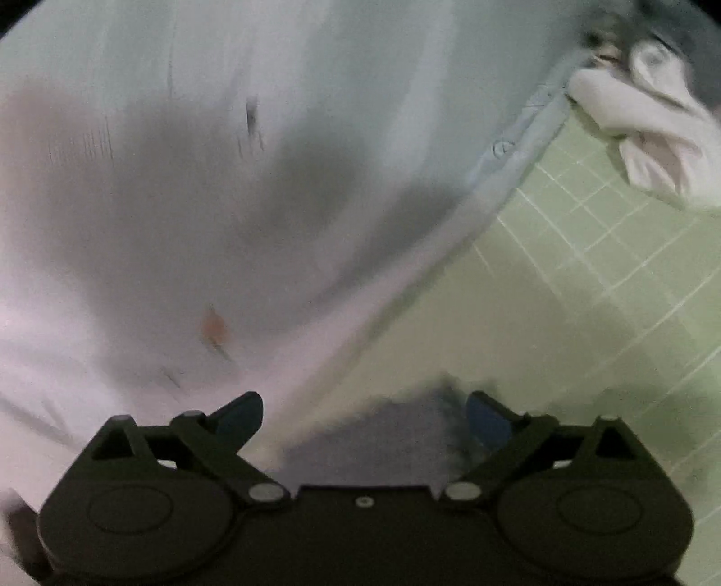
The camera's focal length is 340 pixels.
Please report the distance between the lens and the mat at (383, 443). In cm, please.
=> 28 centimeters.
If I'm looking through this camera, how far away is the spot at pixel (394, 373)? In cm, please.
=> 32 centimeters.
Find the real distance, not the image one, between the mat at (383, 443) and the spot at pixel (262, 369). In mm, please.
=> 240 millimeters.
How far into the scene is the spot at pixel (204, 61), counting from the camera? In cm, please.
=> 20 centimeters.
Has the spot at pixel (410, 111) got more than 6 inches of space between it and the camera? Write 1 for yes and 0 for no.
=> 1
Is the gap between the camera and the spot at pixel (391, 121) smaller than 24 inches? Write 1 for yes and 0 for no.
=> 1
